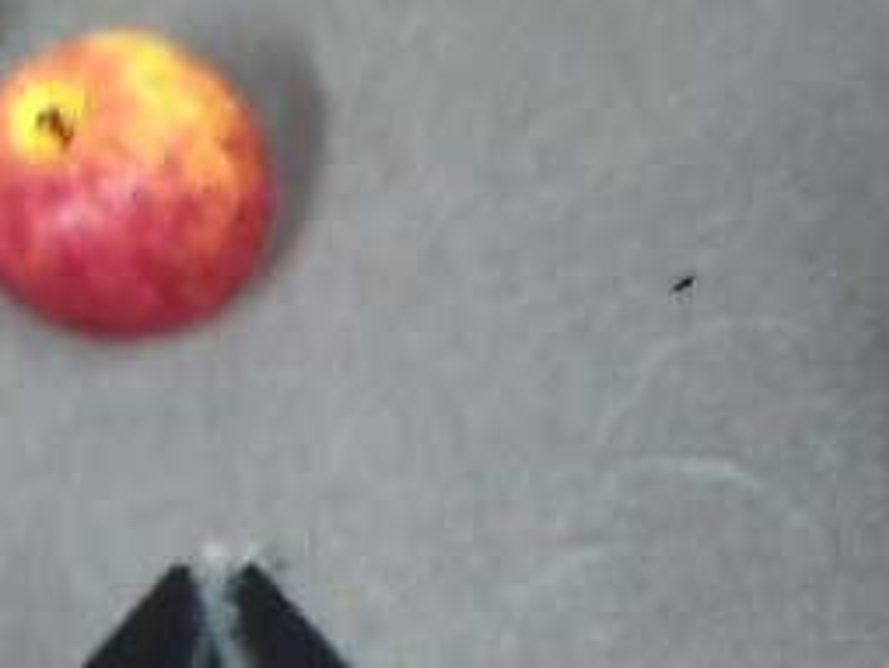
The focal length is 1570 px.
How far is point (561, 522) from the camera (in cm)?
33.7
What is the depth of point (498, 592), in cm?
33.6
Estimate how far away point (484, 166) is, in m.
0.385
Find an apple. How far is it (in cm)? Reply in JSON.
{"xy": [110, 166], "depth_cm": 36.4}
